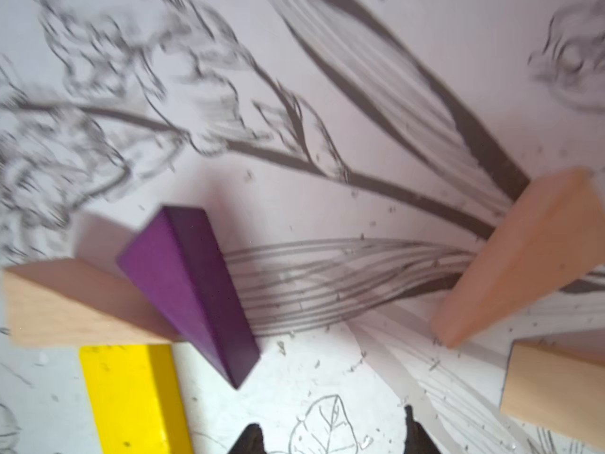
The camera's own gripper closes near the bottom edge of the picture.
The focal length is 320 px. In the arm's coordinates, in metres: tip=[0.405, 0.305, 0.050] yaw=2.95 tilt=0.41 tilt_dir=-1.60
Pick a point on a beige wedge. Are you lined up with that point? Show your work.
Beige wedge: at (79, 306)
Where the gripper would land: (341, 382)
Offset right in the picture: about -0.089 m
Offset up in the picture: about 0.035 m
Picture right, in the arm's axes = (cos(yaw), sin(yaw)) = (cos(2.95), sin(2.95)) = (-0.982, 0.190)
Picture up, in the arm's axes = (-sin(yaw), cos(yaw)) = (-0.190, -0.982)
Move = offset right * picture right + offset up * picture up = -0.089 * (-0.982, 0.190) + 0.035 * (-0.190, -0.982) = (0.081, -0.051) m
Target = tip + move = (0.405, 0.305) + (0.081, -0.051) = (0.486, 0.254) m
Length of the move = sqrt(0.081^2 + (-0.051)^2) = 0.096 m
Lined up (within 0.02 m)? 0.096 >= 0.02, so no
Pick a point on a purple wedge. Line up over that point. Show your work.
Purple wedge: at (191, 288)
Where the gripper would land: (341, 382)
Offset right in the picture: about -0.049 m
Offset up in the picture: about 0.040 m
Picture right, in the arm's axes = (cos(yaw), sin(yaw)) = (cos(2.95), sin(2.95)) = (-0.982, 0.190)
Picture up, in the arm's axes = (-sin(yaw), cos(yaw)) = (-0.190, -0.982)
Move = offset right * picture right + offset up * picture up = -0.049 * (-0.982, 0.190) + 0.040 * (-0.190, -0.982) = (0.041, -0.049) m
Target = tip + move = (0.405, 0.305) + (0.041, -0.049) = (0.446, 0.256) m
Length of the move = sqrt(0.041^2 + (-0.049)^2) = 0.064 m
Already lined up (within 0.02 m)? 0.064 >= 0.02, so no
